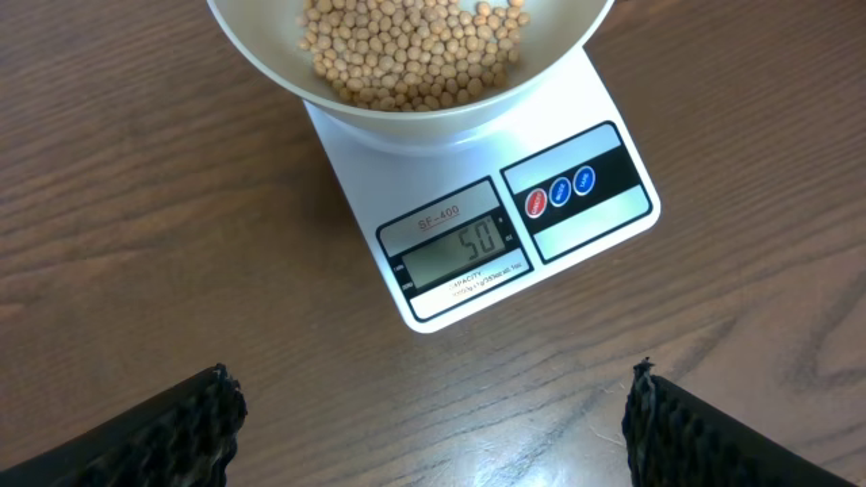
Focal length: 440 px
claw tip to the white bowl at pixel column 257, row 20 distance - 0.181 m
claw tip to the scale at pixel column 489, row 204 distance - 0.150 m
